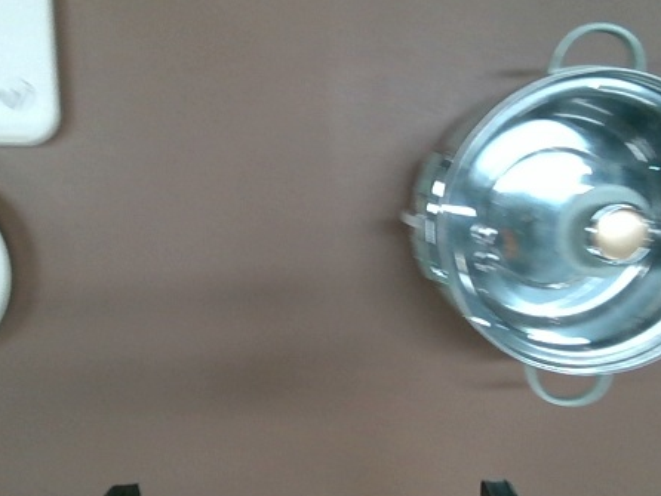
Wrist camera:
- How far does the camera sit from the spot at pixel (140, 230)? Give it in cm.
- Around 62.4cm.
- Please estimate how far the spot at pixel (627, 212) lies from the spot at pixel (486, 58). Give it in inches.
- Around 9.3in.
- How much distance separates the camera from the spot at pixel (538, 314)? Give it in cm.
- Around 55.0cm.
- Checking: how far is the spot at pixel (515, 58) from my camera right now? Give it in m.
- Around 0.583m.
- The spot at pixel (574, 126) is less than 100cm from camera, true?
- Yep.
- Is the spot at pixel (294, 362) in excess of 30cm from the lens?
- Yep.
